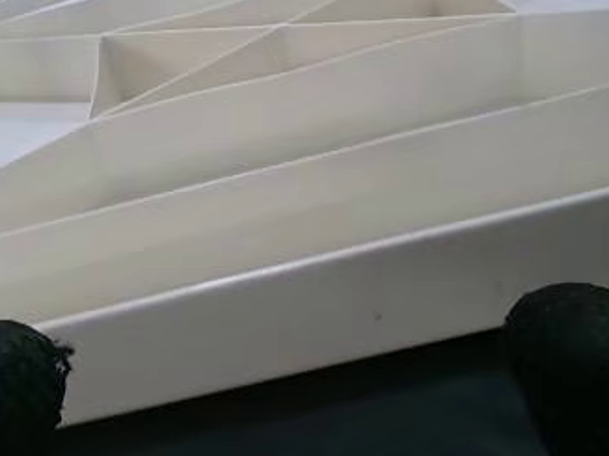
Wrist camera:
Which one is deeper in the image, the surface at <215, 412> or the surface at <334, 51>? surface at <334, 51>
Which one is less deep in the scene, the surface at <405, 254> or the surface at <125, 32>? surface at <405, 254>
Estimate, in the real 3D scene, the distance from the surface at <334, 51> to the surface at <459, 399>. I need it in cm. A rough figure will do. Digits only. 14
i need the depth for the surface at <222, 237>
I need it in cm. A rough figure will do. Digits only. 19
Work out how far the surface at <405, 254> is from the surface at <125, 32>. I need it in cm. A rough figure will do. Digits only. 21
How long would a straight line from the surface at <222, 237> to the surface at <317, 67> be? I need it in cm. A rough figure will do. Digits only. 7
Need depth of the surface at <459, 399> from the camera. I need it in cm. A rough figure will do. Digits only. 17
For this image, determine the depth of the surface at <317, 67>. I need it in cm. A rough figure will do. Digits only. 23
